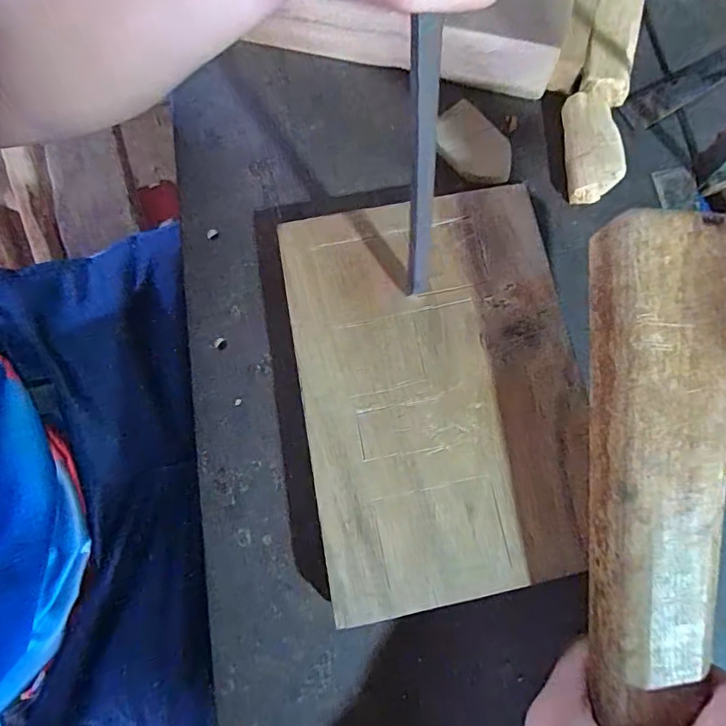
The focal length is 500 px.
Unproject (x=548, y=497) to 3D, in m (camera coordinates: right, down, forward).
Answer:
(0.090, 0.066, 0.246)

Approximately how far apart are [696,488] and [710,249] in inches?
3.69

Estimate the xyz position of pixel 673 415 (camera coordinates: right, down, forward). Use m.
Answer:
(0.121, 0.020, 0.197)

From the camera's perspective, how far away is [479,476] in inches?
9.79

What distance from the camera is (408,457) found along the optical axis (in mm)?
251

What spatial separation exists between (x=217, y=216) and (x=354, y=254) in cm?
9.7

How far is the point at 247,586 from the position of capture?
10.37 inches

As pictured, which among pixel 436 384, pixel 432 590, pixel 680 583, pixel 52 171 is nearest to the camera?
pixel 680 583

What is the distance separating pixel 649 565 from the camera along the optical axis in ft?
0.65

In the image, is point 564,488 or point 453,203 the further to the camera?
point 453,203

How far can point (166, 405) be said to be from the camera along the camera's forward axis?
449mm

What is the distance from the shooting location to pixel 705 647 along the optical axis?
19.6cm

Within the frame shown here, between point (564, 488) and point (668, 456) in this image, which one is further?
point (564, 488)

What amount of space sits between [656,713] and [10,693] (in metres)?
0.44

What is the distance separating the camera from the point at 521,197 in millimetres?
283

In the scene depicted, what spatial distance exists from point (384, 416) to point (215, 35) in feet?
0.64

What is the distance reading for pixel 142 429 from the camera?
0.44m

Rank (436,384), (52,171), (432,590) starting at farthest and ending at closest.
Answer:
(52,171) → (436,384) → (432,590)

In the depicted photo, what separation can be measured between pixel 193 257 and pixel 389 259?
0.12 metres

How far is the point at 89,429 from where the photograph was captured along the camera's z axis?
1.417 feet

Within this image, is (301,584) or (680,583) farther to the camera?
(301,584)

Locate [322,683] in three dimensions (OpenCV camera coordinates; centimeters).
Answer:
(-2.0, 16.0, 25.2)

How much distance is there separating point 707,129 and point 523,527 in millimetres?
271
